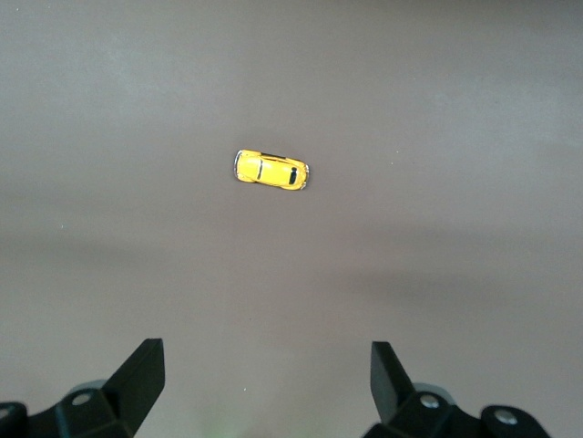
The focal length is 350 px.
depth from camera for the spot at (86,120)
Seen from the camera, the spot at (86,120) lies at a depth of 0.537 meters.
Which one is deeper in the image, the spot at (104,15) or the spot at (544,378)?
Of the spot at (544,378) and the spot at (104,15), the one with the larger depth is the spot at (544,378).
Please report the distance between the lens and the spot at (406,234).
The spot at (406,234) lies at roughly 0.571 meters from the camera.
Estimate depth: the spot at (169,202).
From where the picture was taken, the spot at (169,202) is about 0.563 meters away.
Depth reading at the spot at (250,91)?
The estimated depth of the spot at (250,91) from the camera is 0.528 meters.
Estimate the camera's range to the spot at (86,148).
The z-distance from the camera to the spot at (86,148) is 0.546 meters.
